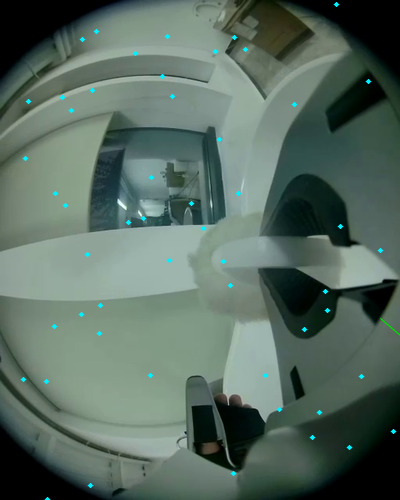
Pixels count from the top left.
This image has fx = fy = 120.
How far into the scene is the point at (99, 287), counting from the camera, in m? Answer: 0.27
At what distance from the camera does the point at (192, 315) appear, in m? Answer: 0.53
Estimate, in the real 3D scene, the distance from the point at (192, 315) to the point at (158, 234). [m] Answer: 0.42
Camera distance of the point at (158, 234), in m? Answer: 0.32
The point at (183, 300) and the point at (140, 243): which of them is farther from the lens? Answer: point at (183, 300)
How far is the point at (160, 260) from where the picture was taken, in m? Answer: 0.32
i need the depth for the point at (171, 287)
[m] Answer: 0.34
